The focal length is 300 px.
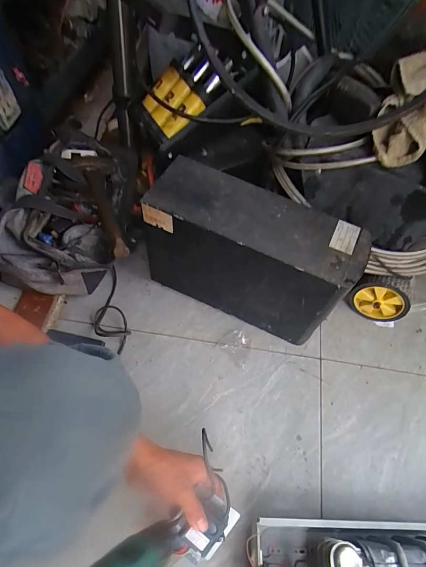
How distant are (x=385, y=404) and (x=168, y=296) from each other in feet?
1.741

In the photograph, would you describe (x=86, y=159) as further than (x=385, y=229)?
Yes

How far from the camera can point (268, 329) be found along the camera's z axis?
0.674 meters

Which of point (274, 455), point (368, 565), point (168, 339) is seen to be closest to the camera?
point (368, 565)

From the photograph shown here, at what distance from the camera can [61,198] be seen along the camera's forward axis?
76.4cm

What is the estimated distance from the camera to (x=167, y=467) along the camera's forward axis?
1.144ft

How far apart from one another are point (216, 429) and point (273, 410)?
125 mm

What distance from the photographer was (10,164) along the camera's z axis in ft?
2.529

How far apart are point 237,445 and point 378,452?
0.907 feet

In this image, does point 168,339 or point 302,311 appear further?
point 168,339

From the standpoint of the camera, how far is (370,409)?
582 millimetres

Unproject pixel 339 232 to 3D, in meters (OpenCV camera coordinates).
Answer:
(0.219, -0.076, 0.566)

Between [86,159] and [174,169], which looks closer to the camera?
[174,169]

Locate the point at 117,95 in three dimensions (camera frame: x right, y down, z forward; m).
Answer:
(-0.232, -0.428, 0.859)

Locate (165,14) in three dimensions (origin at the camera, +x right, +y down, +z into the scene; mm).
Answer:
(-75, -401, 589)

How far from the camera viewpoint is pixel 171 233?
59.8cm

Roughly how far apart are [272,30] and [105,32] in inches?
24.21

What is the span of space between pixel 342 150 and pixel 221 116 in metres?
0.248

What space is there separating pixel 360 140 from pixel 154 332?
51.1cm

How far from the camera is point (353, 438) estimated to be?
545 millimetres

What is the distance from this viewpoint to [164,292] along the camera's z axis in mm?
743

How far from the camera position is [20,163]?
0.790 metres

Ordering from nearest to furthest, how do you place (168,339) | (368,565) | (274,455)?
(368,565) → (274,455) → (168,339)
